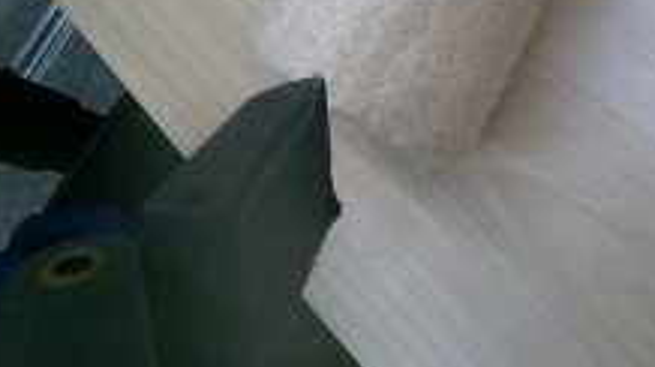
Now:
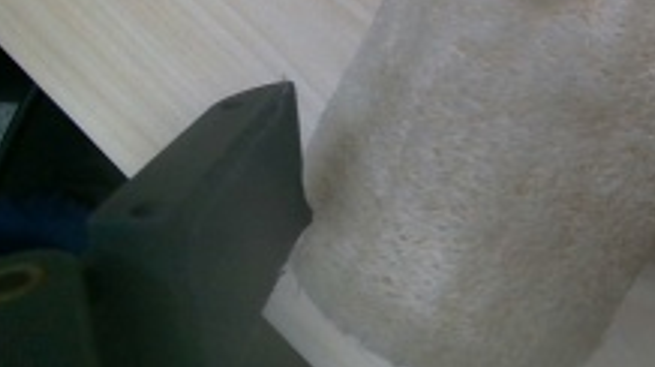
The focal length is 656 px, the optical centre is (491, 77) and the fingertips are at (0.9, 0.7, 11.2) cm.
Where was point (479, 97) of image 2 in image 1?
out of view
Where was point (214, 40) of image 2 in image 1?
[236, 15]
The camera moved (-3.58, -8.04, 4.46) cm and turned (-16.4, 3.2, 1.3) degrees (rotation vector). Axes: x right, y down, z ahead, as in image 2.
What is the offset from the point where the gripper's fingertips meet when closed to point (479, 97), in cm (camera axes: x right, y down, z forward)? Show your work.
Same point in image 1: out of view, so can't triangulate
Depth ≈ 9.4 cm
Right of the camera = (x − centre x) × depth ÷ focal length = (479 − 491) × 9.4 ÷ 656 = -0.2 cm
Down from the camera = (y − centre y) × depth ÷ focal length = (97 − 77) × 9.4 ÷ 656 = 0.3 cm
Offset = (right, down, depth) − fingertips = (-0.2, 0.3, 9.4) − (0.9, 0.7, 11.2) = (-1.1, -0.4, -1.8) cm
If I closed now, would that point be between the fingertips? yes
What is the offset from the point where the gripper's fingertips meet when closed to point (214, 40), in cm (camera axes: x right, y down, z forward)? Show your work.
Same point in image 1: (236, 15)
Lens distortion: small
Corrected for the turn = (236, 15) rotated by (16.4, -3.2, -1.3) degrees = (169, -183)
Disparity in y = -183 − 40 = -223 px
Pixels from centre = -183 − 77 = -260 px
Depth = (focal length × move down − pixels from centre × move ahead) ÷ disparity = (656 × (-8.04) − (-260) × 4.46) ÷ (-223) = (-5274.24 − (-1159.6)) ÷ (-223) = -4114.64 ÷ (-223) = 18.5 cm
Right of the camera = (x − centre x) × depth ÷ focal length = (214 − 491) × 18.5 ÷ 656 = -7.8 cm
Down from the camera = (y − centre y) × depth ÷ focal length = (40 − 77) × 18.5 ÷ 656 = -1.0 cm
Offset = (right, down, depth) − fingertips = (-7.8, -1.0, 18.5) − (0.9, 0.7, 11.2) = (-8.7, -1.7, 7.3) cm
If I closed now, would that point be between the fingertips? no
